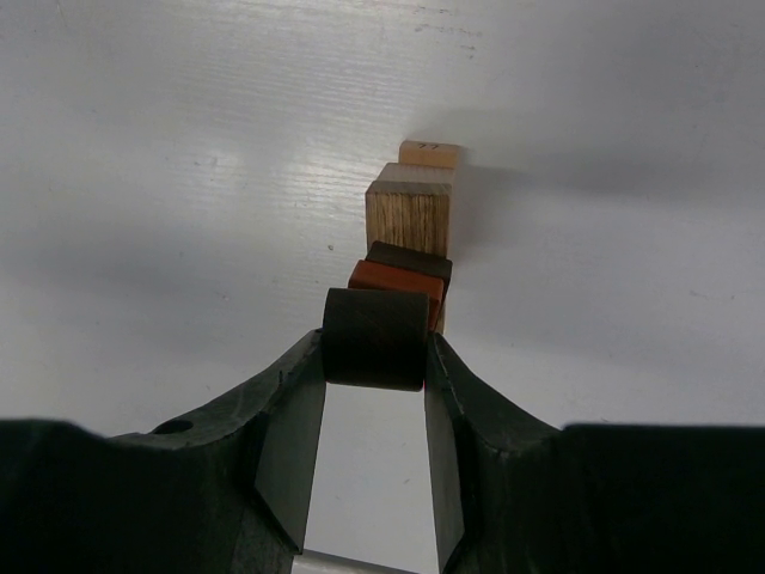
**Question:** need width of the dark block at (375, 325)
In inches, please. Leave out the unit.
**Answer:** 1.2

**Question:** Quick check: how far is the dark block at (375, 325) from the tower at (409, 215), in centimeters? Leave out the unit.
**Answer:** 4.6

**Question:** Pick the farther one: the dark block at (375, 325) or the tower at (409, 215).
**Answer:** tower

